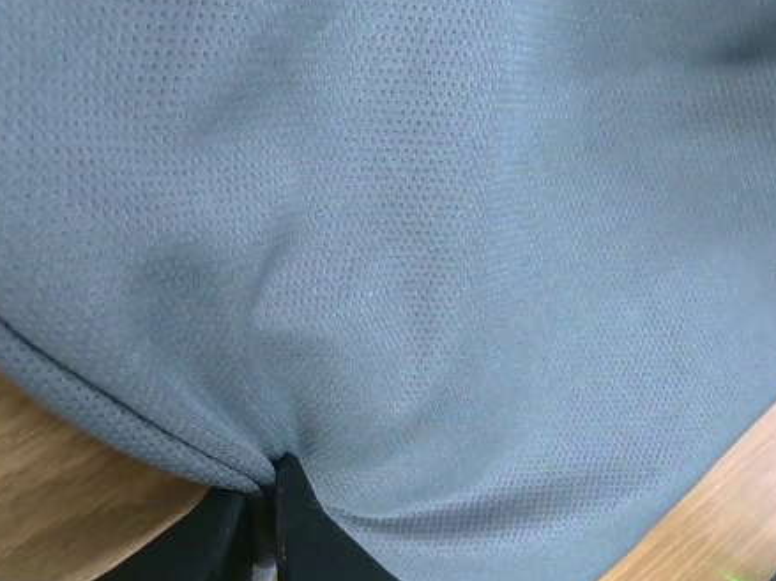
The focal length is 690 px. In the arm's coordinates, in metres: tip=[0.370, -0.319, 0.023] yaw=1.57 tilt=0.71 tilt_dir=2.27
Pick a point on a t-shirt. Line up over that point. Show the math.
T-shirt: at (430, 248)
Where the gripper would land: (263, 468)
Gap right in the picture ≈ 0.028 m
Gap up in the picture ≈ 0.047 m
Picture right, in the arm's axes = (cos(yaw), sin(yaw)) = (cos(1.57), sin(1.57)) = (0.001, 1.000)
Picture up, in the arm's axes = (-sin(yaw), cos(yaw)) = (-1.000, 0.001)
Move = gap right × picture right + gap up × picture up = 0.028 × (0.001, 1.000) + 0.047 × (-1.000, 0.001) = (-0.047, 0.028) m
Target = tip + move = (0.370, -0.319) + (-0.047, 0.028) = (0.323, -0.291) m
Distance to move = √((-0.047)² + 0.028²) = 0.055 m
Lined up before the move (within 0.02 m)? 0.055 ≥ 0.02, so no
